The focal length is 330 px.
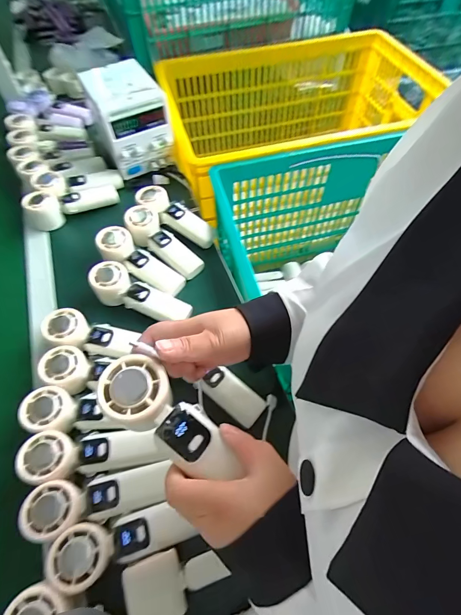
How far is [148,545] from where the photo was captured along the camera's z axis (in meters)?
0.349

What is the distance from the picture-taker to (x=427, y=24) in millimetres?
1506

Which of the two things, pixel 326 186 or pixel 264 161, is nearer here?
pixel 264 161

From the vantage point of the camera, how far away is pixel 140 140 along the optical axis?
65.9 cm

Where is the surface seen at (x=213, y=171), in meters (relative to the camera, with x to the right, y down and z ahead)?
(-0.034, -0.269, 0.646)

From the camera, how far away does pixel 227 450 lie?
0.268 meters

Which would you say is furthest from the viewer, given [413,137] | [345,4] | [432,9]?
[432,9]

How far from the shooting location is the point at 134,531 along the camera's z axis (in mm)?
357

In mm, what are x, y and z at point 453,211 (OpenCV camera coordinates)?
(114, -49, 166)

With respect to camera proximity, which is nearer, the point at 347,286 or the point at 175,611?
the point at 347,286

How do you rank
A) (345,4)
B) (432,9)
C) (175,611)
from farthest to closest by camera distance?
1. (432,9)
2. (345,4)
3. (175,611)

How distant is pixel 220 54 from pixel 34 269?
78.7cm

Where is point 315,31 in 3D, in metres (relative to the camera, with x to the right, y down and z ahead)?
(0.251, -0.812, 0.963)

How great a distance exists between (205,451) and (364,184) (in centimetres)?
75.3

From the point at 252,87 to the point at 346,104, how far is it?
0.345 m

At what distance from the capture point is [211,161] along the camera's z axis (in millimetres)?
642

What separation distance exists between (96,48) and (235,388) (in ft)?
3.560

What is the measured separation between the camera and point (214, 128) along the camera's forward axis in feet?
3.443

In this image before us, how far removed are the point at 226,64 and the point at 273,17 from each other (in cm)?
16.9

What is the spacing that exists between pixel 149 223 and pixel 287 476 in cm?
47.4

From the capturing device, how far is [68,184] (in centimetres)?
66.2

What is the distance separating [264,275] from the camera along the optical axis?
0.942 metres

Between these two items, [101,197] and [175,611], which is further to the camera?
[101,197]
